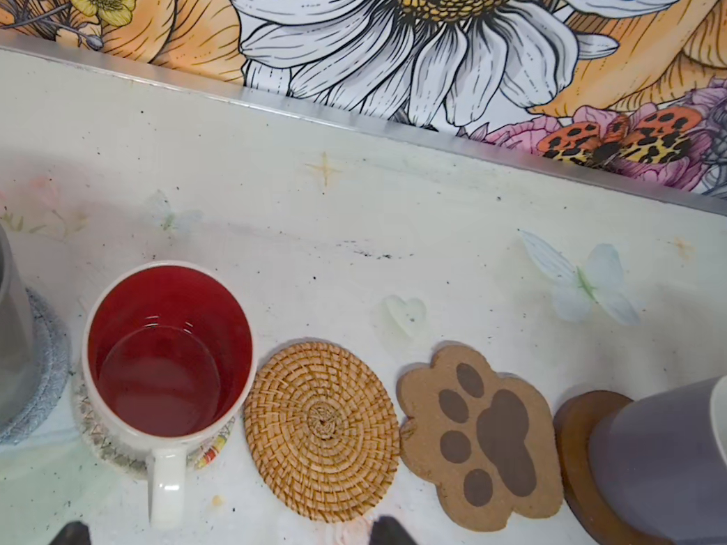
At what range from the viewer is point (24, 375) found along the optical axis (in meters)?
0.205

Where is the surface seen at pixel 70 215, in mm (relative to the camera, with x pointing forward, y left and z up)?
(298, 210, 39)

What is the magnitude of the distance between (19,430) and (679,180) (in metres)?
0.710

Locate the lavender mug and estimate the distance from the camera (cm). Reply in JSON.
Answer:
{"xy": [711, 458], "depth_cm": 31.8}

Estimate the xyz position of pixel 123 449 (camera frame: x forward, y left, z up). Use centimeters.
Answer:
(24.0, 13.5, -9.5)

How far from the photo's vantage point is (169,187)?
346mm

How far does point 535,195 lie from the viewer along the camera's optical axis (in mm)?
524

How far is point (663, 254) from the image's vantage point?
56.0cm

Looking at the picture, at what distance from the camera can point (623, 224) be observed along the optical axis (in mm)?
557

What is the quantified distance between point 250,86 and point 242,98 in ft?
0.115

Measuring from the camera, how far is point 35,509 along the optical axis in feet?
0.715

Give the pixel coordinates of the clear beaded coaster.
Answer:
(102, 444)

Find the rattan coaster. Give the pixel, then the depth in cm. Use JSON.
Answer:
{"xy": [320, 433], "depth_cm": 31.0}

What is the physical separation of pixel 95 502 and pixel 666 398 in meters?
0.360

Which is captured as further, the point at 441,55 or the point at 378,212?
the point at 441,55

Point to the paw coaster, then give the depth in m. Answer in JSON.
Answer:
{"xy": [482, 437], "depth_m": 0.362}

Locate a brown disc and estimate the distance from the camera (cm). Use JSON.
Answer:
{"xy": [583, 458], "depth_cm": 38.8}

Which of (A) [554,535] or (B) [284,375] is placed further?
(A) [554,535]

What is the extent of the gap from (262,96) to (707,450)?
0.397m

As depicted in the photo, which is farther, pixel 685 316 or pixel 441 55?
pixel 685 316

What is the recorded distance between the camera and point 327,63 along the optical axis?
44.7 cm

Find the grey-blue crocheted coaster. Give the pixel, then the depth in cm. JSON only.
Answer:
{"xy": [45, 378], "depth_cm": 24.3}

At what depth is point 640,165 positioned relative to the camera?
62.5 cm
